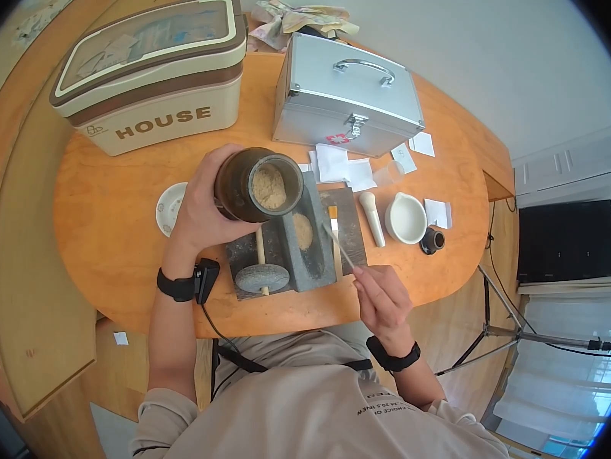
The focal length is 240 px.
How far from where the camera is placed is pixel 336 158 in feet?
1.403

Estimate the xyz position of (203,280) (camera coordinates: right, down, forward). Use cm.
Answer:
(-14.8, 7.4, 31.6)

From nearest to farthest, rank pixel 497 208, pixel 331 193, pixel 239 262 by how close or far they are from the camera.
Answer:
pixel 239 262 → pixel 331 193 → pixel 497 208

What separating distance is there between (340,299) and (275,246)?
0.173m

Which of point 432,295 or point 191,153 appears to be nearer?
point 191,153

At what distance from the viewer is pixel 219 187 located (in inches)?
9.01

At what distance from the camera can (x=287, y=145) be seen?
0.421 m

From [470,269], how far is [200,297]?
0.659 meters

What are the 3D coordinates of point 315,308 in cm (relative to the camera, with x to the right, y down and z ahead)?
(1.9, 14.3, 41.2)

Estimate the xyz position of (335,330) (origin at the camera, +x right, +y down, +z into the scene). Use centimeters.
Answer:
(7.4, 24.3, 52.6)

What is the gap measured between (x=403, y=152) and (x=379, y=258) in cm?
25.7

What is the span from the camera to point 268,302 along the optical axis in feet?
1.268

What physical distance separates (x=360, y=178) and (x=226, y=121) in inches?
10.87

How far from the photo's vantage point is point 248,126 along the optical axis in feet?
1.321

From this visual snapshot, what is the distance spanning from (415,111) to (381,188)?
186 millimetres

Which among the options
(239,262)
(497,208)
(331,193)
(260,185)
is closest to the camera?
(260,185)

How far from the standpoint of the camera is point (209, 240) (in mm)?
271

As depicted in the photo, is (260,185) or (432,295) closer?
(260,185)

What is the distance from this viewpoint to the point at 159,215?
33.0 cm

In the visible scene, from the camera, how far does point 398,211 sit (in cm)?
43.0

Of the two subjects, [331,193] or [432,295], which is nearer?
[331,193]

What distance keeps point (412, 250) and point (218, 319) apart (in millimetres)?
416

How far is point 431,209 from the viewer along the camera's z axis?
498mm
